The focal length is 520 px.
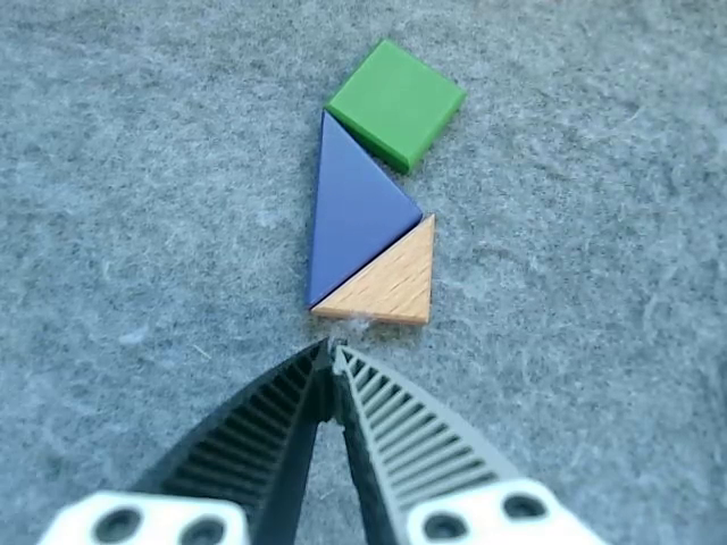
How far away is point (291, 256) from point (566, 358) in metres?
0.09

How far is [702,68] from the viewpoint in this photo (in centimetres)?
19.3

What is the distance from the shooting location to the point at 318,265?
0.15 m

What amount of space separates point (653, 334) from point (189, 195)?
0.15 meters

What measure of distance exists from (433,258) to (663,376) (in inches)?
3.24

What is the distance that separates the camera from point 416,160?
16.6cm

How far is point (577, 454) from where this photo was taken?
0.15m

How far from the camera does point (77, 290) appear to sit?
5.92 inches

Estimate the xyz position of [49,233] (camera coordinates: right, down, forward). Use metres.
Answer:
(-0.089, -0.010, 0.152)

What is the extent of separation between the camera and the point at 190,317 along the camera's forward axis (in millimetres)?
153

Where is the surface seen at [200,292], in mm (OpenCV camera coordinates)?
(-46, 8, 155)

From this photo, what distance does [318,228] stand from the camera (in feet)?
0.52

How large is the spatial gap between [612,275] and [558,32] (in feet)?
0.30

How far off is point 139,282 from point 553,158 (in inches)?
5.48

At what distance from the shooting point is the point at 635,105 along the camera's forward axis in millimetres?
187

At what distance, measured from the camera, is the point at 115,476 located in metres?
0.14

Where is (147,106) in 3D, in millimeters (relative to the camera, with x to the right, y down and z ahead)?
(-66, -51, 165)

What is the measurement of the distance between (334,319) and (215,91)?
0.08 metres
